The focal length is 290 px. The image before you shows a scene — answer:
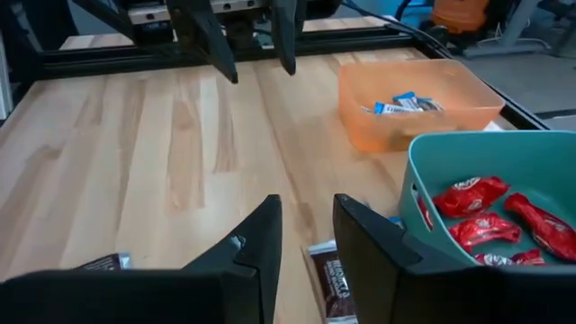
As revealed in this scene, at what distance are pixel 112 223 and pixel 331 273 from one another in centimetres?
22.4

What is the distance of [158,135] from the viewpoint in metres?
0.401

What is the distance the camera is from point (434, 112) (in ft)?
1.120

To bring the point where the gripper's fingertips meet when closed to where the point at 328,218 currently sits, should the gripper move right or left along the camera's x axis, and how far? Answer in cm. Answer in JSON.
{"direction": "right", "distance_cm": 3.3}

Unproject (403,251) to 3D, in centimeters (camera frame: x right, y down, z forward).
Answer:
(2.7, 2.1, 6.6)

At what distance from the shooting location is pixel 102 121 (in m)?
0.420

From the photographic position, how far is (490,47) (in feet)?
8.432

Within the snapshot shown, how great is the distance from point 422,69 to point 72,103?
21.18 inches

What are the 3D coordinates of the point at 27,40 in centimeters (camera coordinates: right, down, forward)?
(-41.6, -19.2, 46.8)

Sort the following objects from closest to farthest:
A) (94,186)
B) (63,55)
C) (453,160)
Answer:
1. (453,160)
2. (94,186)
3. (63,55)

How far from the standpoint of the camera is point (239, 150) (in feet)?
1.251

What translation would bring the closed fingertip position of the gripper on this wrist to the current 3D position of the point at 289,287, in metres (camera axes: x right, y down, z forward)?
(-0.008, 0.092, 0.148)

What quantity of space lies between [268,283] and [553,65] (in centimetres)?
338.3

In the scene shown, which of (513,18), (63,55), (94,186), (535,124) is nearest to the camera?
(94,186)

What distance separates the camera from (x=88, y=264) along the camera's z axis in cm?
25.7

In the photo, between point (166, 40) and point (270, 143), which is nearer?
point (166, 40)

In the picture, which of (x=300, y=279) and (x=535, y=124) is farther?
(x=535, y=124)

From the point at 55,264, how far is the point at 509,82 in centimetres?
284.0

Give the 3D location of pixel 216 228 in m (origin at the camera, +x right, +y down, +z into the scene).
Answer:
(-0.071, 0.068, 0.298)

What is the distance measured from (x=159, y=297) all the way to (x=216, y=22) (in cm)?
21.1

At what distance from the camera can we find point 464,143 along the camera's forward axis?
0.294 m

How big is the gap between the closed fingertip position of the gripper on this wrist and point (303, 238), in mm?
192

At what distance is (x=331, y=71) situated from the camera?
0.538 meters

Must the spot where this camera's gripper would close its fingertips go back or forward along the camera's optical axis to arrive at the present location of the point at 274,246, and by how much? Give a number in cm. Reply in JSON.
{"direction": "back", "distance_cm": 3.4}

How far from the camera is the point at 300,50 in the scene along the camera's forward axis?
1.881 feet

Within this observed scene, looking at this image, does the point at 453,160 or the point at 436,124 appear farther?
the point at 436,124

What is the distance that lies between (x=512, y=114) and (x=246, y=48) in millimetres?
450
